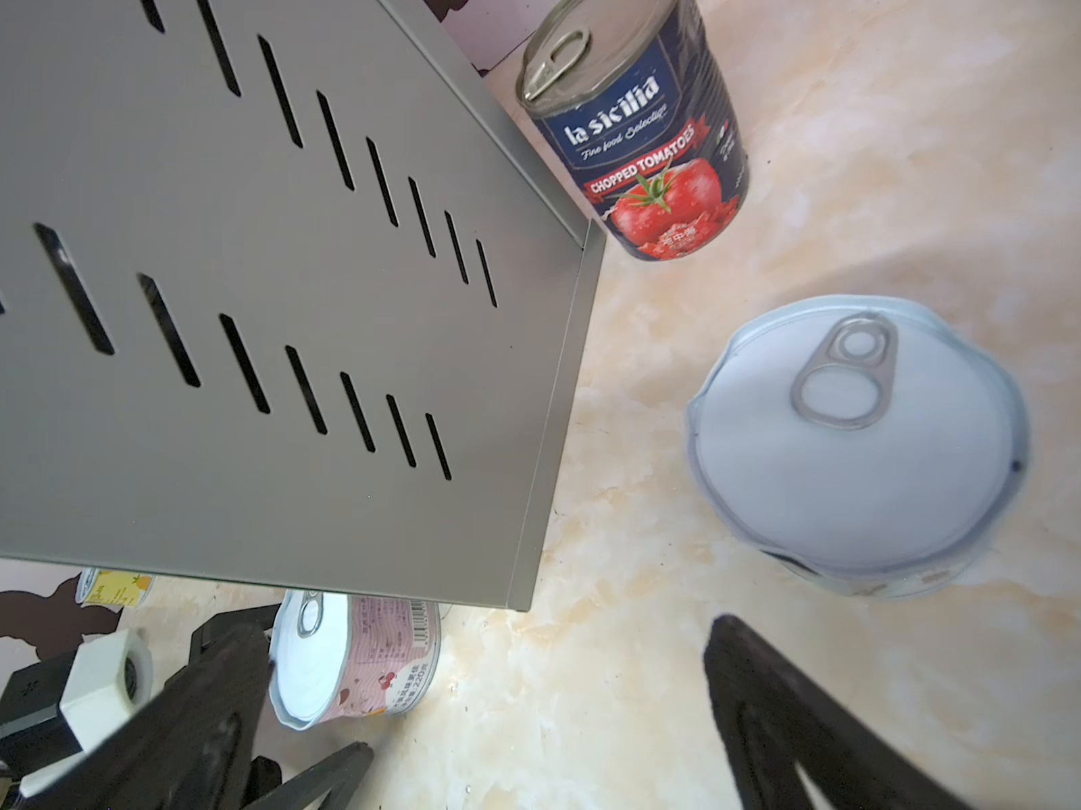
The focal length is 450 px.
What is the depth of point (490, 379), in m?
0.21
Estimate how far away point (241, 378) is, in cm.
13.2
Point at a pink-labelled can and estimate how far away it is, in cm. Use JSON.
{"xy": [352, 648], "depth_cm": 21.8}
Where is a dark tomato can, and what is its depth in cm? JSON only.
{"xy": [622, 94], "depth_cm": 17.3}
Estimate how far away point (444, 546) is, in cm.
18.9
